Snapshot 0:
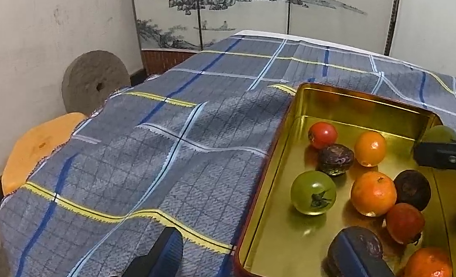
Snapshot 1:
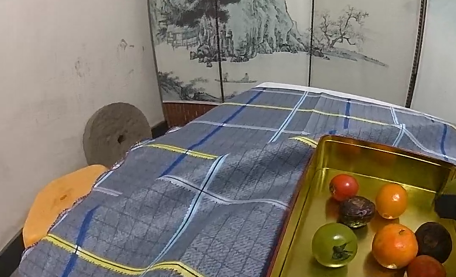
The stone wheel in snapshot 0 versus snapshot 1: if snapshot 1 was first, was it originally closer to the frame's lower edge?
Yes

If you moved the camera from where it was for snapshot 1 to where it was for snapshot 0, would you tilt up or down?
Down

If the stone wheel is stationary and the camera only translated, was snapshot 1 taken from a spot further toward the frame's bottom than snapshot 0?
No

